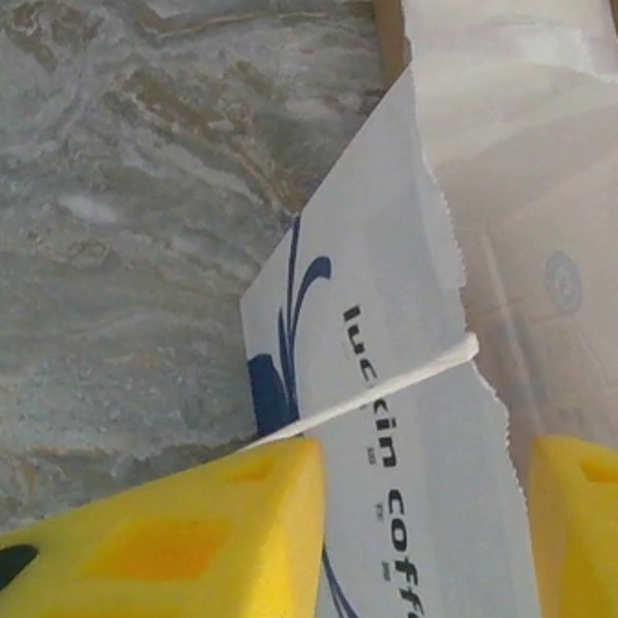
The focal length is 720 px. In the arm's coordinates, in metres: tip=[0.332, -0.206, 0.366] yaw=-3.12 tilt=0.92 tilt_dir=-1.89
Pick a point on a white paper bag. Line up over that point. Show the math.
White paper bag: pixel (609, 214)
Spot straight below the gripper: (172, 502)
Error right in the image ≈ 0.135 m
Error up in the image ≈ 0.105 m
Image right, in the arm's axes = (cos(yaw), sin(yaw)) = (cos(-3.12), sin(-3.12)) = (-1.000, -0.022)
Image up, in the arm's axes = (-sin(yaw), cos(yaw)) = (0.022, -1.000)
Move = error right * image right + error up * image up = 0.135 * (-1.000, -0.022) + 0.105 * (0.022, -1.000) = (-0.133, -0.108) m
Goal = tip + move = (0.332, -0.206) + (-0.133, -0.108) = (0.199, -0.314) m
Distance to move = sqrt((-0.133)^2 + (-0.108)^2) = 0.171 m
Lined up to begin with (within 0.02 m)? 0.171 >= 0.02, so no
